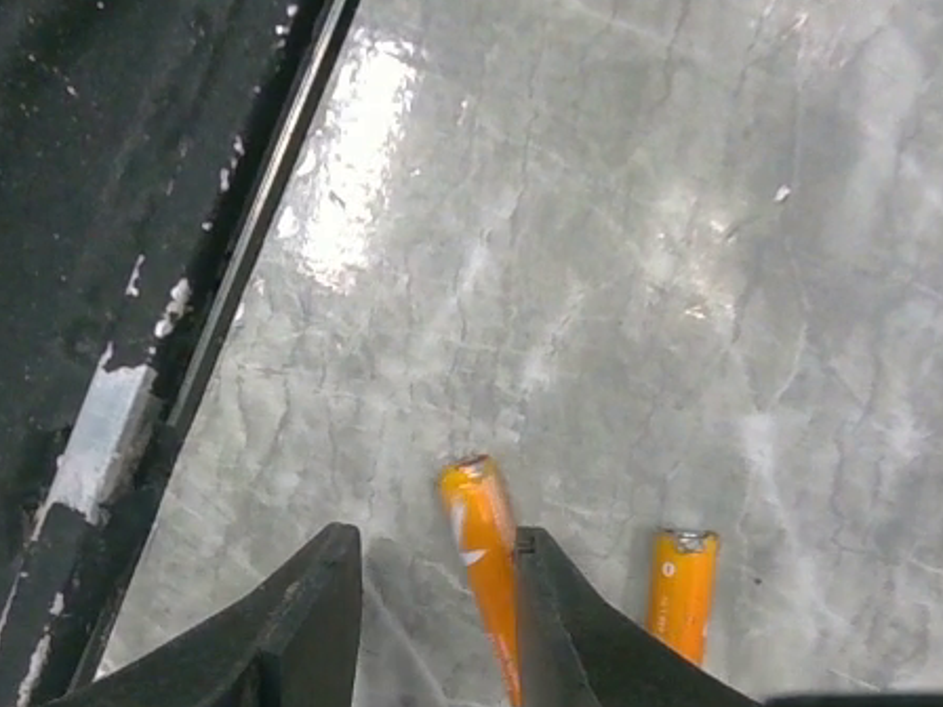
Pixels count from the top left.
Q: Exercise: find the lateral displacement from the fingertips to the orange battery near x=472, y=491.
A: 0.3 in to the right
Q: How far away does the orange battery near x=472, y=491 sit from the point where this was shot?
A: 6.2 in
